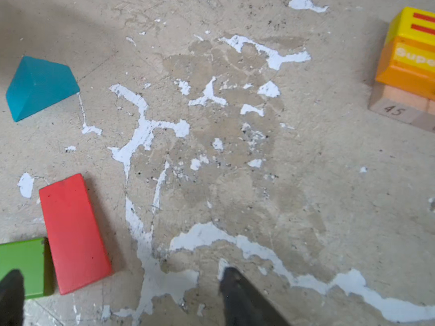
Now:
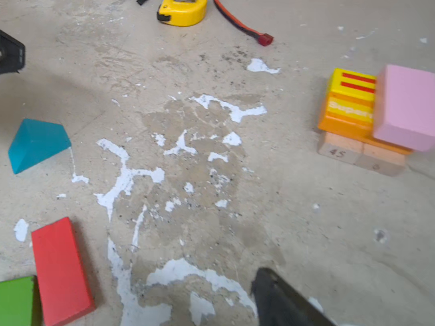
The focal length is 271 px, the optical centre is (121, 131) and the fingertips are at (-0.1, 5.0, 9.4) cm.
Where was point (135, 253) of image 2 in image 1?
[157, 215]
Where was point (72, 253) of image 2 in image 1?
[86, 215]
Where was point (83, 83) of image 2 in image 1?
[91, 16]
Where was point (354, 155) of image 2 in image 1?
[414, 113]
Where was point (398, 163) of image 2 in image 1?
out of view
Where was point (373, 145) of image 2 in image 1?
out of view
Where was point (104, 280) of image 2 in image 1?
[123, 242]
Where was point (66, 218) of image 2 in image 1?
[77, 175]
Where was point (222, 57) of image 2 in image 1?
out of view
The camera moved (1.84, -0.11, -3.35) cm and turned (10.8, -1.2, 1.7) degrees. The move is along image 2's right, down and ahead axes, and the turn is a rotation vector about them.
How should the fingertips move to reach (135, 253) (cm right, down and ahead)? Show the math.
In image 1: (157, 215)
Lens distortion: small
Corrected for the turn = (157, 215) rotated by (-10.8, 1.2, -1.7) degrees = (169, 274)
Parallax in x = 169 − 135 = 34 px
Pixels from centre = 169 − 121 = 48 px
Depth = (focal length × move right − pixels from centre × move ahead) / parallax = (271 × 1.84 − 48 × (-3.35)) / 34 = (498.64 − (-160.8)) / 34 = 659.44 / 34 = 19.4 cm
Right of the camera ≈ 1.0 cm
Down from the camera ≈ 8.3 cm
From the fingertips = (right, down, depth) − fingertips = (1.0, 8.3, 19.4) − (-0.1, 5.0, 9.4) = (1.1, 3.3, 10.0) cm
Would the fingertips close on that exact spot? no
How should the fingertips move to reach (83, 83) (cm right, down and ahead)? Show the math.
In image 1: (91, 16)
Lens distortion: small
Corrected for the turn = (91, 16) rotated by (-10.8, 1.2, -1.7) degrees = (96, 73)
Parallax in x = 96 − 83 = 13 px
Pixels from centre = 96 − 121 = -25 px
Depth = (focal length × move right − pixels from centre × move ahead) / parallax = (271 × 1.84 − (-25) × (-3.35)) / 13 = (498.64 − 83.75) / 13 = 414.89 / 13 = 31.9 cm
Right of the camera ≈ -4.6 cm
Down from the camera ≈ -5.3 cm
From the fingertips = (right, down, depth) − fingertips = (-4.6, -5.3, 31.9) − (-0.1, 5.0, 9.4) = (-4.5, -10.3, 22.5) cm
Would the fingertips close on that exact spot? no
